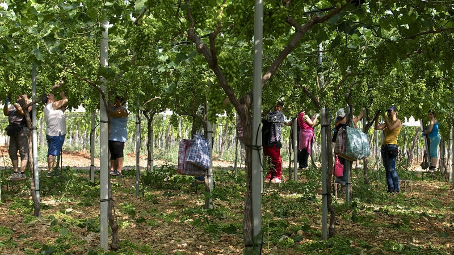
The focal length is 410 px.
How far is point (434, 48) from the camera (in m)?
3.18
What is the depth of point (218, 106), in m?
2.53
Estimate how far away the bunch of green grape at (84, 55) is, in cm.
331.4
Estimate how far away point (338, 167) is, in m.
7.16
